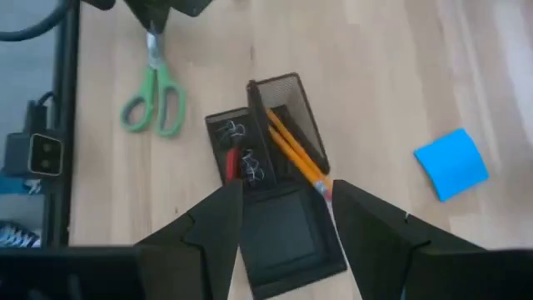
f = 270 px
Is the black organizer at pixel <291, 251> leftward or rightward of the gripper?
=> Right
How far is the green-handled scissors displaced sideways from the gripper fingers?
=> Left by 0.159 m
How far must the end effector move forward until its tips are level with the green-handled scissors?
=> About 0.280 m
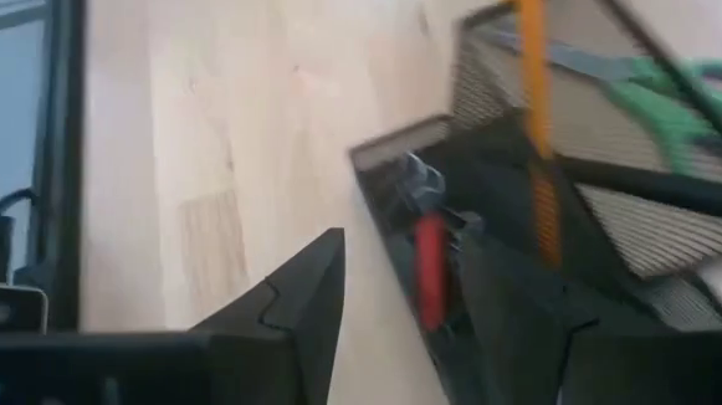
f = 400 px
Is the green-handled scissors leftward or rightward of the gripper?
=> Right
How far must the end effector move forward until its tips are level with the green-handled scissors?
=> About 0.133 m
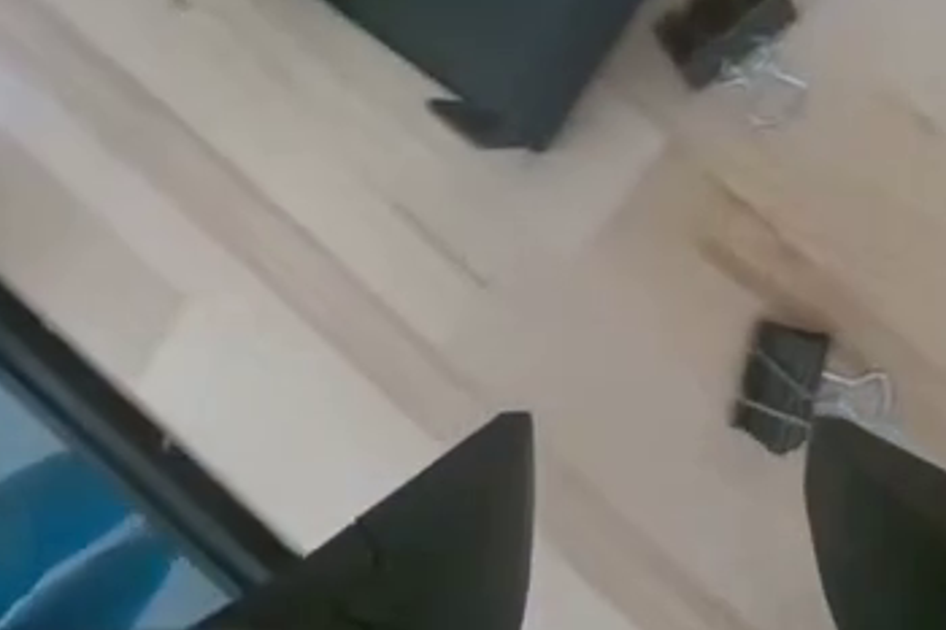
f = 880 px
Is the binder clip at pixel <787, 385> leftward or rightward of the gripper?
=> Right
How far must the end effector move forward until its tips are level with the binder clip at pixel <787, 385>?
=> About 0.123 m
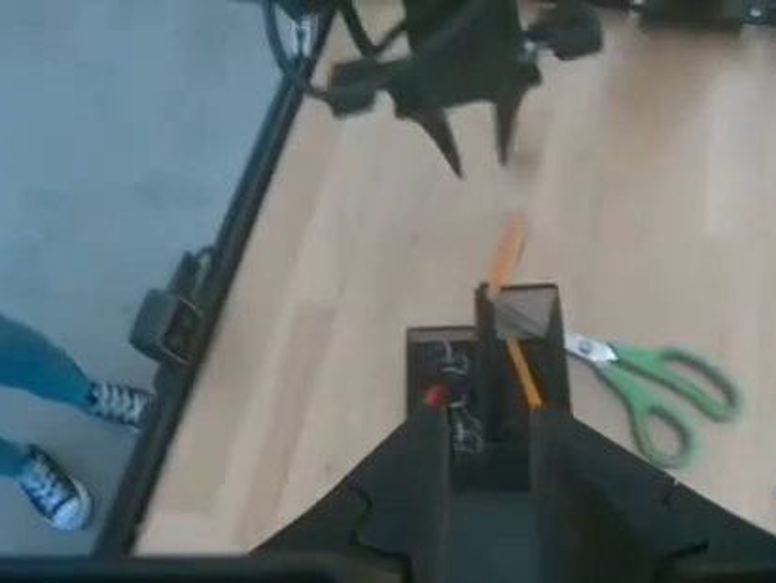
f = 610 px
Is the green-handled scissors leftward or rightward of the gripper?
=> Right
How far must the end effector move forward until its tips are level with the green-handled scissors?
=> About 0.330 m
